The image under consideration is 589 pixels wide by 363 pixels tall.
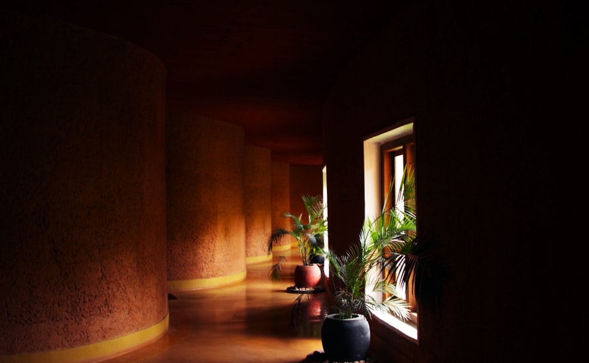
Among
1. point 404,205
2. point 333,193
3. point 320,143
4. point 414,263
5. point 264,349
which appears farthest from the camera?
point 320,143

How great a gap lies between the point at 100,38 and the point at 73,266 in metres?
2.27

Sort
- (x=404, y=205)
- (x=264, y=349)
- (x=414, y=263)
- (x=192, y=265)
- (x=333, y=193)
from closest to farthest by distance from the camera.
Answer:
(x=414, y=263) → (x=404, y=205) → (x=264, y=349) → (x=333, y=193) → (x=192, y=265)

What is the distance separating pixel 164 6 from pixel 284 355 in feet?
11.4

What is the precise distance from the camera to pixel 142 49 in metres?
6.18

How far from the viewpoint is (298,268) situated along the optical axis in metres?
9.94

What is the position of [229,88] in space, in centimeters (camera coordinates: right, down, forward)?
(-94, -135, 819)

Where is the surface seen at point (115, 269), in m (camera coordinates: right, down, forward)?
(-1.81, 0.89, 5.65)

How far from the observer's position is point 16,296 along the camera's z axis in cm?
493

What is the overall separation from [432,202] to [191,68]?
401cm

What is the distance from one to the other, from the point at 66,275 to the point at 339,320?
257 centimetres

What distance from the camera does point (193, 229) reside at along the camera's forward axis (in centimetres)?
1001

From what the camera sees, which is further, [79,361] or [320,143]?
[320,143]

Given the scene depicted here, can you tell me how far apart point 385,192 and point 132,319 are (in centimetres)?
301

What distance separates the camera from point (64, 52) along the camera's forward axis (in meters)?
5.34

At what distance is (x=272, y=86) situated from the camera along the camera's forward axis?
8.19 m

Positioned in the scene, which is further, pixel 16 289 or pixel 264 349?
pixel 264 349

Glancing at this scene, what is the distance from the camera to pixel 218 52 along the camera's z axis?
6389 mm

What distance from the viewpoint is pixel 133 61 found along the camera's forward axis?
19.9 ft

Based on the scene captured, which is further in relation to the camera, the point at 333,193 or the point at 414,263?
the point at 333,193

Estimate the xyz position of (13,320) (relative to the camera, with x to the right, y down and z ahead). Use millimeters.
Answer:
(-2482, 1225, 4916)

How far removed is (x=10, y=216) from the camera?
494cm

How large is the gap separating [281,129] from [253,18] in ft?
23.7
